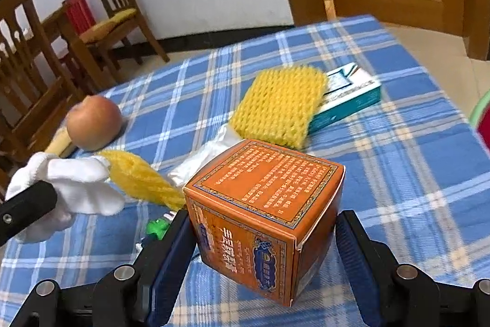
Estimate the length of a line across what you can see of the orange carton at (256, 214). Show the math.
True span: about 5.9 cm
Edges: (236, 282), (278, 145)
Apparent span = sqrt((278 - 236)^2 + (282 - 145)^2) = 143 px
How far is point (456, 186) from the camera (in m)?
0.176
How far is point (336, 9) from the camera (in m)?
1.579
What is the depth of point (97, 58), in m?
1.430
